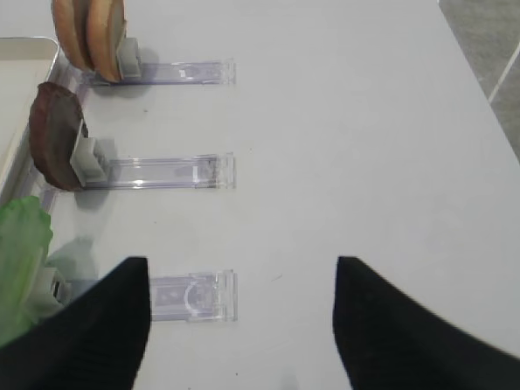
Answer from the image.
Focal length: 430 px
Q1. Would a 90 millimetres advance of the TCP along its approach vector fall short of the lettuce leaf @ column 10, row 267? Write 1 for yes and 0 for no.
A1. 1

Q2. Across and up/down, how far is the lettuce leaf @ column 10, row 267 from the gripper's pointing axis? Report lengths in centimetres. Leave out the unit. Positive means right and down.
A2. (-14.4, 7.2)

